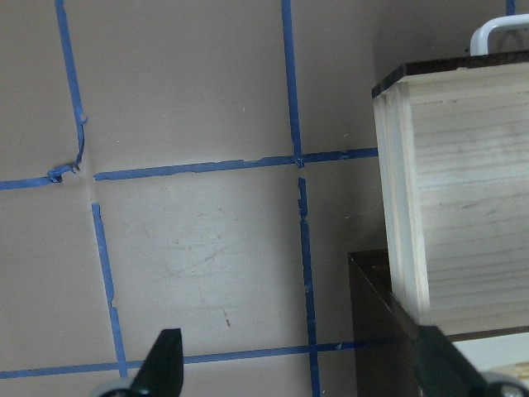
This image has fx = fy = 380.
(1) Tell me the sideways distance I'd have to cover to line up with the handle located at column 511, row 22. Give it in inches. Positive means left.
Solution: -6.9
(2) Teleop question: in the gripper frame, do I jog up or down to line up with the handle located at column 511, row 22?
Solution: up
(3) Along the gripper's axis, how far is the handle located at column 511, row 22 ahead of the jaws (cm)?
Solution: 15.5
